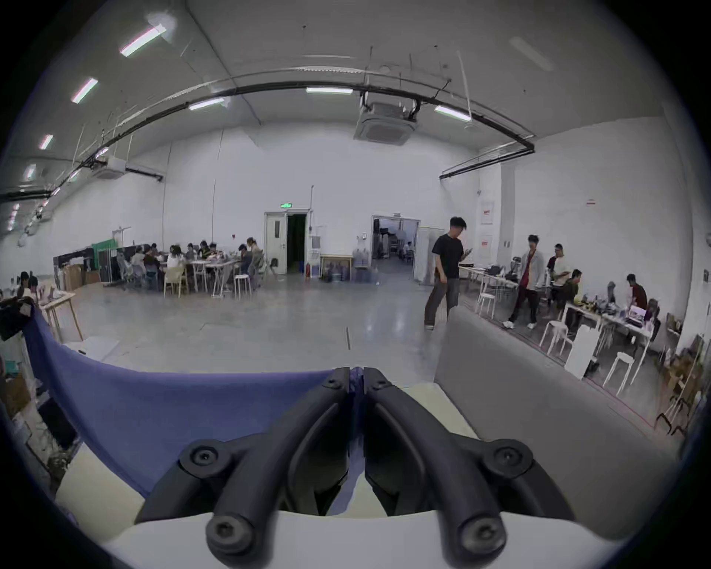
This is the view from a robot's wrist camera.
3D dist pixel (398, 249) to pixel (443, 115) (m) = 5.31
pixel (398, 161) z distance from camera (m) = 6.57
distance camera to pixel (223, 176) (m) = 5.72
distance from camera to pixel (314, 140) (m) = 5.97
